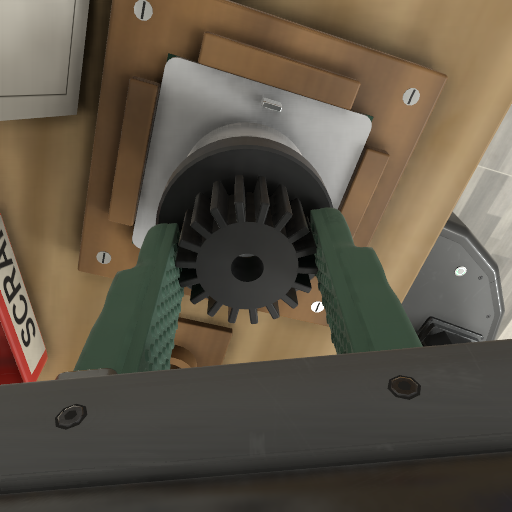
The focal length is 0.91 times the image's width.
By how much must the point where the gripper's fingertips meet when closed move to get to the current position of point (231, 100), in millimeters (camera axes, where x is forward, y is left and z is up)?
(26, 7, 58)

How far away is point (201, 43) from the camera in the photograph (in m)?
0.18

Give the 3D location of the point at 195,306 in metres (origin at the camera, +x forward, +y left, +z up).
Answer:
(0.267, 0.035, -0.029)

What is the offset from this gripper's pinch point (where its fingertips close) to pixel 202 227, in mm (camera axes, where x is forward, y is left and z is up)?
(-25, 13, 3)

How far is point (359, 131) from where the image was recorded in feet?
0.65

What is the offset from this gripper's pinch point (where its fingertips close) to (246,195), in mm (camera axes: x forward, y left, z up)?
(-8, 0, 15)

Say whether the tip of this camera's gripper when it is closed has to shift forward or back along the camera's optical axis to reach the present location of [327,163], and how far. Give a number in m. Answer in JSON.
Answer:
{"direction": "forward", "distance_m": 0.041}

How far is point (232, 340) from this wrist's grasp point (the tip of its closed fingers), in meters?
0.13

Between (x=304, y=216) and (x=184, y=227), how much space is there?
0.04 meters

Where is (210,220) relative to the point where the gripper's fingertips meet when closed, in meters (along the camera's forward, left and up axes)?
(-0.018, 0.011, 0.006)

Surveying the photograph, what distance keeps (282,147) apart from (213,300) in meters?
0.06

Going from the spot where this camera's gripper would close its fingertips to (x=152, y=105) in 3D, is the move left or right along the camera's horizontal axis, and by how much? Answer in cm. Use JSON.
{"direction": "left", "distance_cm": 3.8}

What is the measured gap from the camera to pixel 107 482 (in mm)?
62

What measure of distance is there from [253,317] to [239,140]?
59 millimetres

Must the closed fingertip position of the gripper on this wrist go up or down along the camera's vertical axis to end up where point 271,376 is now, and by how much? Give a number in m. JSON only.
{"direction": "down", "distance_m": 0.024}

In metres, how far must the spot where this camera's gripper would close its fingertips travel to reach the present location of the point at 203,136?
0.06

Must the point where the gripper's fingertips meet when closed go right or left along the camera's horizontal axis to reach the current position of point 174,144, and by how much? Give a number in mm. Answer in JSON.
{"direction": "left", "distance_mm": 31}

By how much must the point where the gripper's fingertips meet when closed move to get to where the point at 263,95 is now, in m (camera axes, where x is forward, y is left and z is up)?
(0.026, -0.006, 0.060)

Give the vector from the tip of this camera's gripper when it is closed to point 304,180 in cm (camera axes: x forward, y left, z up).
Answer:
(-0.7, -1.9, 2.0)

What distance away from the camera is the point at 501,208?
1086mm
